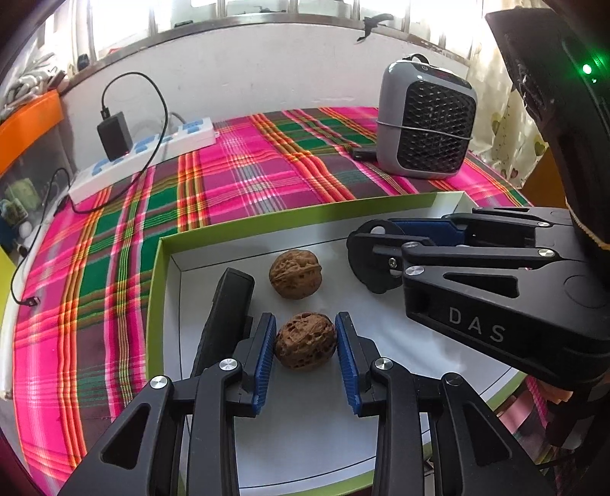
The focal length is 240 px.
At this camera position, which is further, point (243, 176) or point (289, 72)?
point (289, 72)

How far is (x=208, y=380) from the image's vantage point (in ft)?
0.221

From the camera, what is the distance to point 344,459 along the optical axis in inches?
3.30

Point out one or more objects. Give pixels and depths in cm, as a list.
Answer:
- brown walnut (305, 346): 9.7 cm
- green-rimmed box (236, 225): 13.6 cm

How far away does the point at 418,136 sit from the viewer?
0.191 meters

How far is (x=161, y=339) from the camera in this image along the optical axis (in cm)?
9.8

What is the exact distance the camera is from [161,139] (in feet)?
0.732

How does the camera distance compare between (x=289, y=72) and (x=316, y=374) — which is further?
(x=289, y=72)

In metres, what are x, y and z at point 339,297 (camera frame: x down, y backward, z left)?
(0.024, -0.142, -0.022)

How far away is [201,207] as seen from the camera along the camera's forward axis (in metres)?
0.196

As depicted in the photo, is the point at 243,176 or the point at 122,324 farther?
the point at 243,176

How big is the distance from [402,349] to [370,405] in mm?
67

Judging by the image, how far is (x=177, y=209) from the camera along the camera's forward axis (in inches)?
7.72

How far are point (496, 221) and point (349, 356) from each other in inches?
4.10

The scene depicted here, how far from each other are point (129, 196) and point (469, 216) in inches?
12.98

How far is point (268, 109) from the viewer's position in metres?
0.416

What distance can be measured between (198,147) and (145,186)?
95mm

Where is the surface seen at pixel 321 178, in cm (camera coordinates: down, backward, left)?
(-8.2, -22.8, -1.7)
